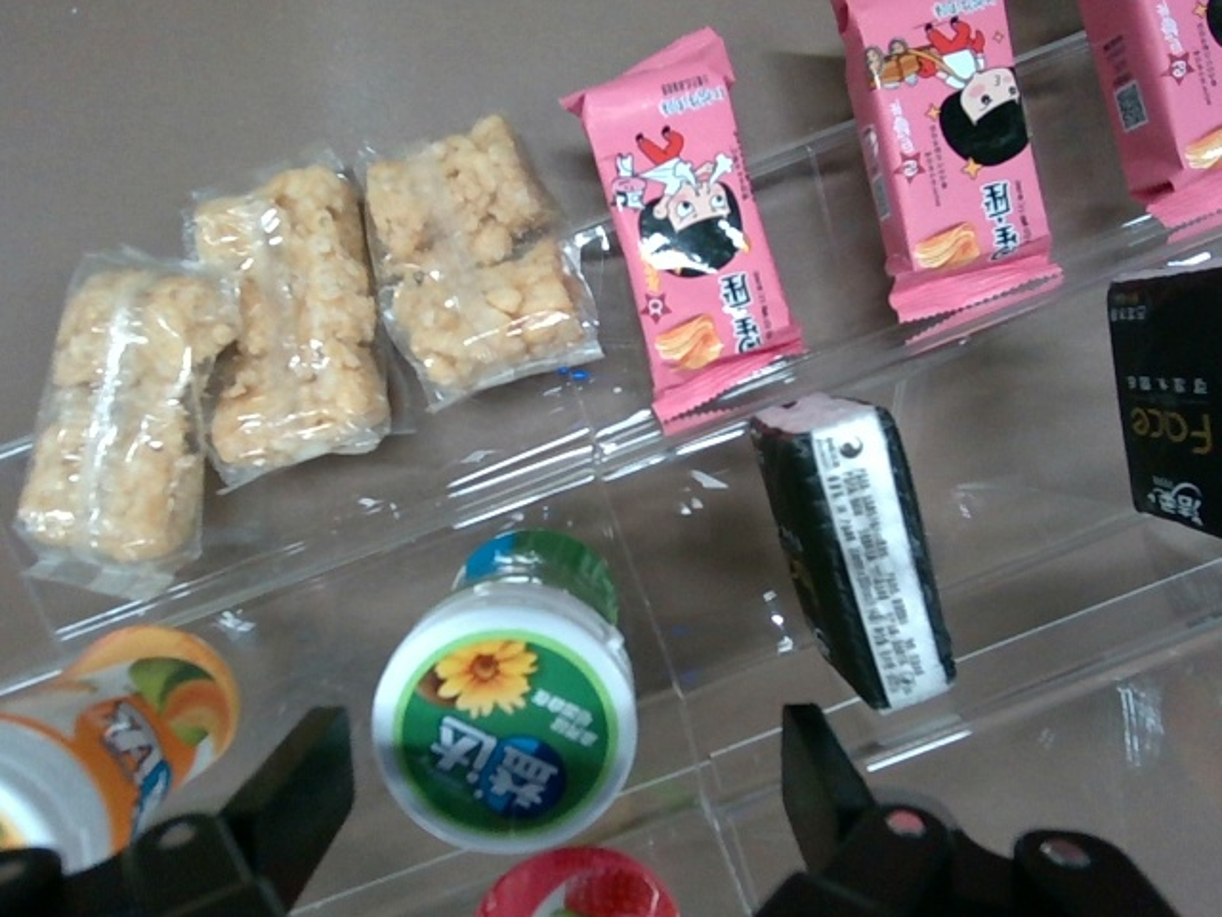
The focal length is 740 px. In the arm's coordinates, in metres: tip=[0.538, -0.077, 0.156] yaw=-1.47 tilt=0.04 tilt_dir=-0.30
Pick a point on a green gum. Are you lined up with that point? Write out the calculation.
Green gum: at (503, 721)
Where the gripper would land: (573, 712)
Offset right in the picture ≈ -0.014 m
Offset up in the picture ≈ 0.000 m
Picture right, in the arm's axes = (cos(yaw), sin(yaw)) = (cos(-1.47), sin(-1.47)) = (0.101, -0.995)
Picture up, in the arm's axes = (-sin(yaw), cos(yaw)) = (0.995, 0.101)
Move = offset right × picture right + offset up × picture up = -0.014 × (0.101, -0.995) + 0.000 × (0.995, 0.101) = (-0.001, 0.014) m
New position = tip + move = (0.538, -0.077) + (-0.001, 0.014) = (0.537, -0.063) m
Distance to move = √((-0.001)² + 0.014²) = 0.014 m
Lined up (within 0.02 m)? 0.014 < 0.02, so yes
